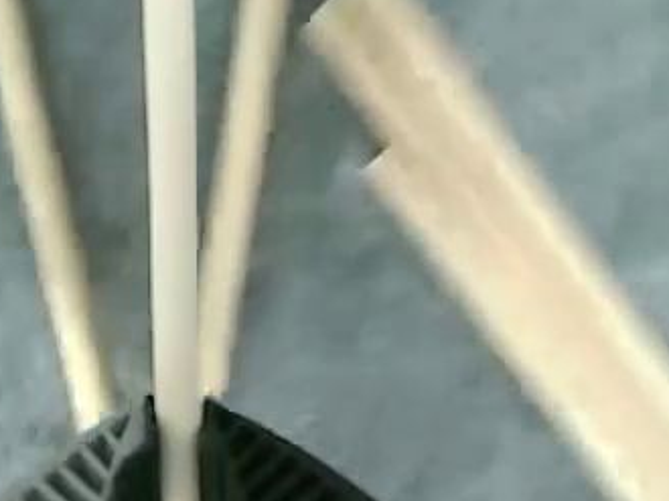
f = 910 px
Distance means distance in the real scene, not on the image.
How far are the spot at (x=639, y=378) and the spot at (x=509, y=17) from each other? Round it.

6 cm

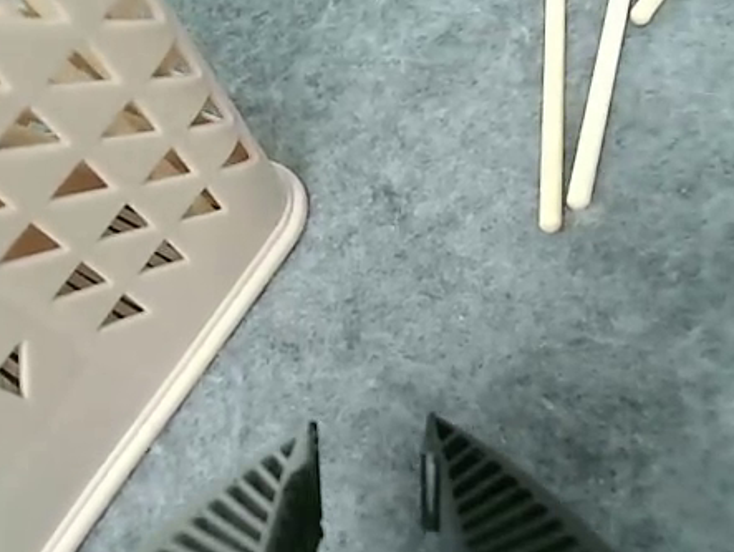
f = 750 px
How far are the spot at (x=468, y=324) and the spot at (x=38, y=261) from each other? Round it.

9 cm

